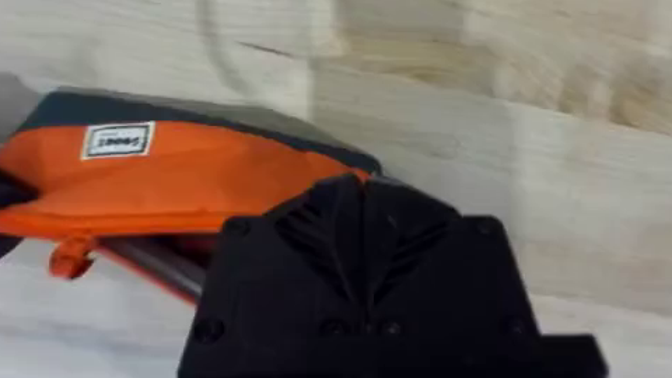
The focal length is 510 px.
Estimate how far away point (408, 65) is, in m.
0.305
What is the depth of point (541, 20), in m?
0.297
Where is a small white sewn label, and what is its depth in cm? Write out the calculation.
Location: (122, 139)
Opposite edges: (85, 142), (152, 137)
Apparent span = sqrt((152 - 85)^2 + (142 - 137)^2) = 67 px
Physical span: about 3.6 cm
Distance from the camera = focal length * physical span / apparent span = 510 * 3.6 / 67 = 27.4 cm
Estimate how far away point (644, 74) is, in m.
0.313
